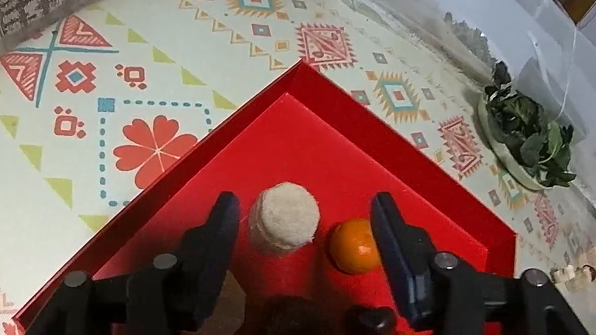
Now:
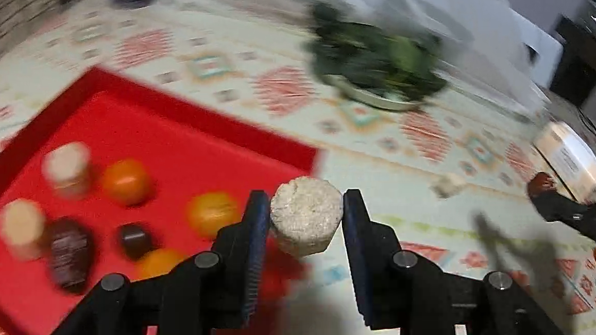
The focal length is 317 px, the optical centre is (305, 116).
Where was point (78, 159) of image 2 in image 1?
[314, 213]
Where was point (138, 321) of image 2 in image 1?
on the gripper
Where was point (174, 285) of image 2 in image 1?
on the gripper
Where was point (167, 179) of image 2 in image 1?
hidden
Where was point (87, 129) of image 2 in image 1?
[280, 146]
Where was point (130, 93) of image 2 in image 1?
[343, 115]
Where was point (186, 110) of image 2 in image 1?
[412, 161]
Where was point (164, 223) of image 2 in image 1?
[385, 295]
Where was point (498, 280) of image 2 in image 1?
on the gripper
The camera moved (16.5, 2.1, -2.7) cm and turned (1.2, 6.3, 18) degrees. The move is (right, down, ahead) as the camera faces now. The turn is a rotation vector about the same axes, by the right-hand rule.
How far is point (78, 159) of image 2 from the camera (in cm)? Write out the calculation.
Match in image 1: (314, 213)
Lens distortion: too large to triangulate
Estimated depth ≈ 18.1 cm
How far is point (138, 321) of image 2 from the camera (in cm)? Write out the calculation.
Match in image 1: it moves with the camera, so can't triangulate
Estimated depth ≈ 5.9 cm
